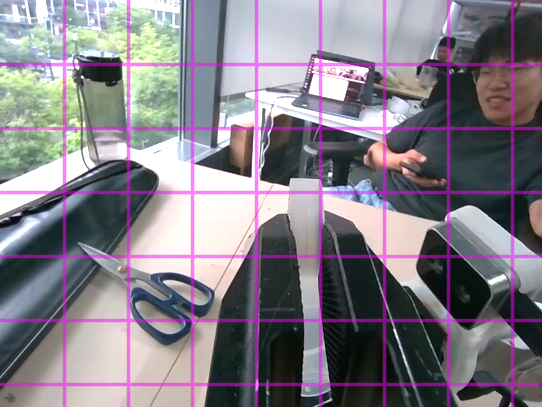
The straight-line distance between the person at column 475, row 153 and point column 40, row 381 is 39.6 inches.
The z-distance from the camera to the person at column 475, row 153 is 35.2 inches.
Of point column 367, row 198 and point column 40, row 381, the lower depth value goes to point column 40, row 381.
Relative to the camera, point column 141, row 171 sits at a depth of 21.5 inches.
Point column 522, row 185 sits 33.7 inches from the camera.
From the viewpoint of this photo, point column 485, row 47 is 32.7 inches away.
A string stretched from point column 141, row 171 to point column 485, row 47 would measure 34.3 inches.
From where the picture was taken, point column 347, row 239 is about 3.1 inches away.
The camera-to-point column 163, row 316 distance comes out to 13.5 inches.
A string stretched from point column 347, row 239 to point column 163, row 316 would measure 12.3 inches.
